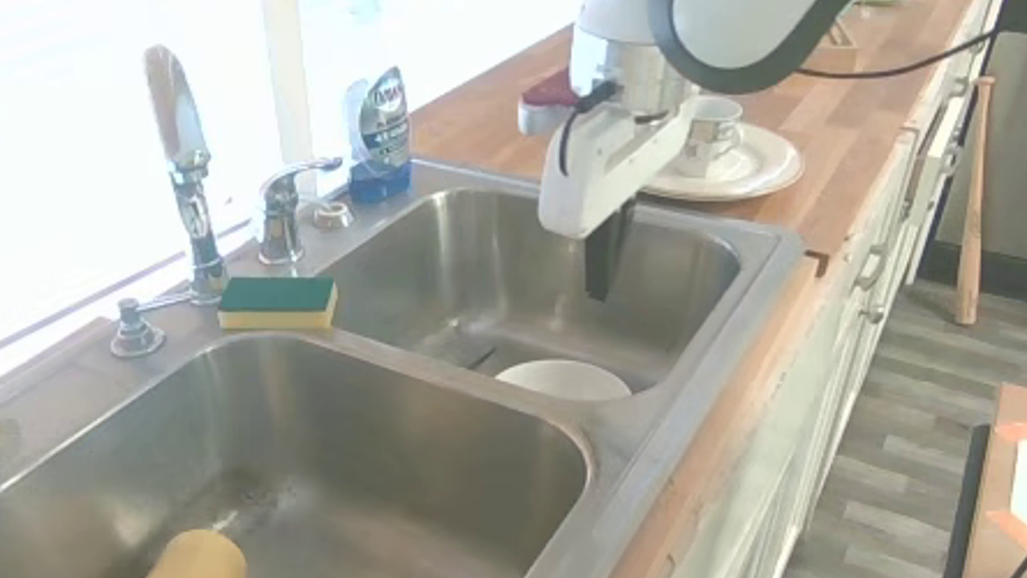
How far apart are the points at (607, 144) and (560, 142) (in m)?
0.040
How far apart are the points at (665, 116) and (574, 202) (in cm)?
10.5
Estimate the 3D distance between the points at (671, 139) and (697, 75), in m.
0.210
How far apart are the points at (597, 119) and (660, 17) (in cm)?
11.3
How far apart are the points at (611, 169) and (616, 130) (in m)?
0.030
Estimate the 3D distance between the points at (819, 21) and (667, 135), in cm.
24.1
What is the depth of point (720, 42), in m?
0.494
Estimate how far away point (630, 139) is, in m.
0.661
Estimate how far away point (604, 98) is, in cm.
62.2
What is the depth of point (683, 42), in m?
0.507
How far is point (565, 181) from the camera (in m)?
0.619
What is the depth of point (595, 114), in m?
0.623
